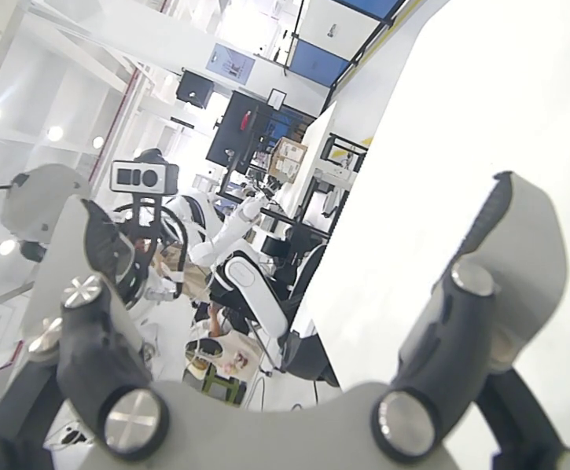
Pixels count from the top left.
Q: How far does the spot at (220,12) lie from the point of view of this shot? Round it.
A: approximately 5.6 meters
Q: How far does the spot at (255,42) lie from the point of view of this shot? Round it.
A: approximately 5.5 meters
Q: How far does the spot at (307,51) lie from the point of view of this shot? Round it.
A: approximately 4.4 meters
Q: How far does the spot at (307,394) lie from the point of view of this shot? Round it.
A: approximately 2.7 meters
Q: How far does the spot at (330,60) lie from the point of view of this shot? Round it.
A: approximately 4.4 meters
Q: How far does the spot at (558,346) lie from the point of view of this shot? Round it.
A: approximately 0.2 meters
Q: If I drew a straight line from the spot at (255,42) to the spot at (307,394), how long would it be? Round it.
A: approximately 5.2 meters
